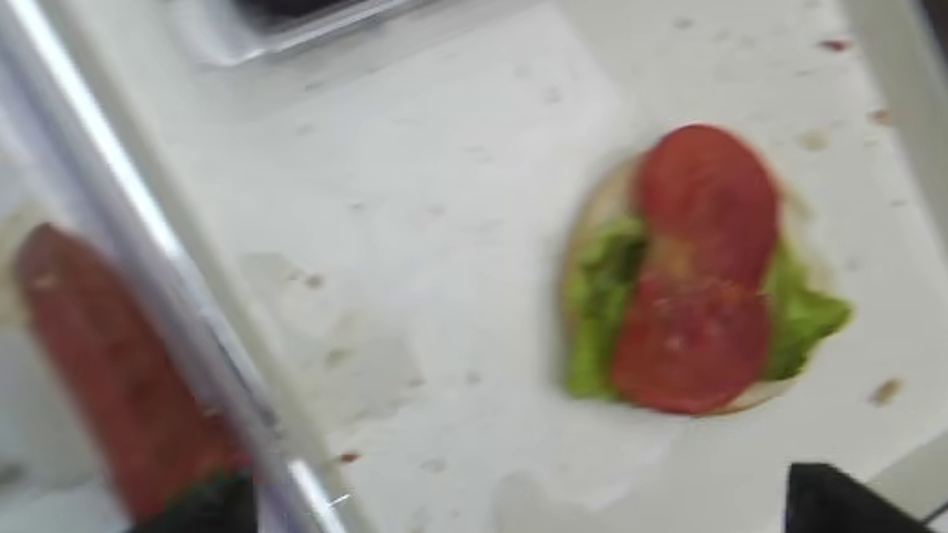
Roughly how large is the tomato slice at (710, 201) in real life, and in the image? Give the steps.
True size ≈ 4.7 cm
Edges: (639, 181), (778, 220)
Apparent size = √((778 − 639)² + (220 − 181)²) = 144 px
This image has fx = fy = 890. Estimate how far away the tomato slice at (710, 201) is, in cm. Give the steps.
Depth = focal length × true size ÷ apparent size = 890 × 4.7 ÷ 144 = 29.0 cm
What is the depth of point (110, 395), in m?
0.206
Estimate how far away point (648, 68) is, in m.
0.295
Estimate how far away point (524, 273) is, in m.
0.284
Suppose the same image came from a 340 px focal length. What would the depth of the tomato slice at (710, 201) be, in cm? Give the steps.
Depth = focal length × true size ÷ apparent size = 340 × 4.7 ÷ 144 = 11.1 cm
